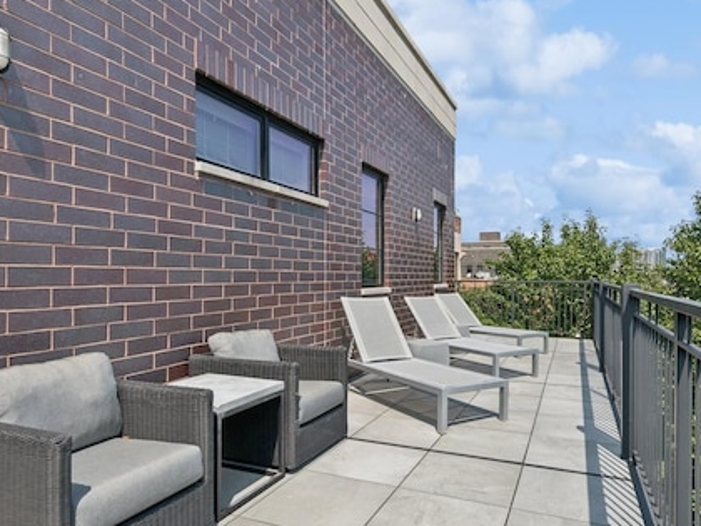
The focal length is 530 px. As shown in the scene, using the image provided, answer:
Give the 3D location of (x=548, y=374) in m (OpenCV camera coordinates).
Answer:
(2.42, 1.37, 6.24)

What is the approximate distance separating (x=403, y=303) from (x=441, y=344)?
2428 millimetres

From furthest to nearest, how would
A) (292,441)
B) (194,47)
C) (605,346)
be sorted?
1. (605,346)
2. (194,47)
3. (292,441)

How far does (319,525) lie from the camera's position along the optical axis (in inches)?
99.6

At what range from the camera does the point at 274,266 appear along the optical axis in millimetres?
4800

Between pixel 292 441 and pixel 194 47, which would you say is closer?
pixel 292 441

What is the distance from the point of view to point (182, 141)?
146 inches

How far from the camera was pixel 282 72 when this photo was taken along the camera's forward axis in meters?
4.98

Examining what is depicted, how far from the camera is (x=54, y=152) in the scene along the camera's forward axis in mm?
2805

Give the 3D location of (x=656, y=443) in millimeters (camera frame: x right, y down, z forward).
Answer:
(1426, 839, 2328)

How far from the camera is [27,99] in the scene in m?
2.68

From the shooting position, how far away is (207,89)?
4.15 m

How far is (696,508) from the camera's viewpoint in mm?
1714

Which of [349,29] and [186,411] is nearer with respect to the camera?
[186,411]

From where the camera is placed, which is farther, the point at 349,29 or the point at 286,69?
the point at 349,29

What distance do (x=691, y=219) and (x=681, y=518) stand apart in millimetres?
26907

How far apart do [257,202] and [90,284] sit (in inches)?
71.1

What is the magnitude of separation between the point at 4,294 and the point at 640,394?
3.34 meters

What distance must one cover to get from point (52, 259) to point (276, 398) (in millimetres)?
1409

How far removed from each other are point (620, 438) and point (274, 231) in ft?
10.8

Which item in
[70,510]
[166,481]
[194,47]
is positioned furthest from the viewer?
[194,47]

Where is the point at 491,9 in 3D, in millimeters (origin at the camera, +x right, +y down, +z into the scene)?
(4597, -8167, 17344)

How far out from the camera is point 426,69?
9222mm
